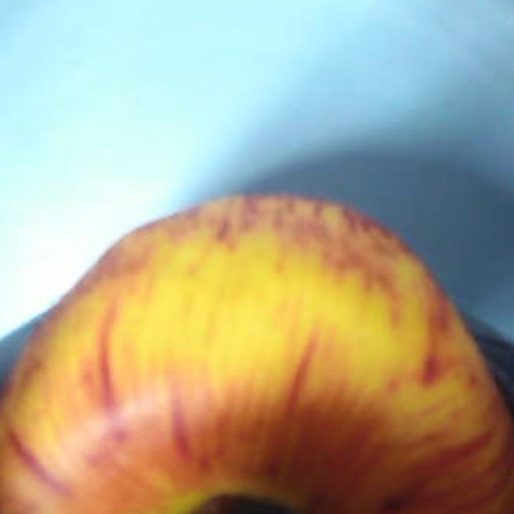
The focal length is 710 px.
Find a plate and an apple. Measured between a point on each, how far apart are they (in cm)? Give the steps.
Plate: at (111, 18), depth ~ 14.7 cm
Apple: at (263, 350), depth ~ 7.3 cm
Gap across the image ~ 5.9 cm
Depth gap = 14.7 - 7.3 = 7.4 cm
Distance = sqrt(gap across the image**2 + depth gap**2) = sqrt(5.9**2 + 7.4**2) = 9.5 cm
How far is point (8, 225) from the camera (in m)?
0.152
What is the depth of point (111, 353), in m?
0.074
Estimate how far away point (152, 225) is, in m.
0.089
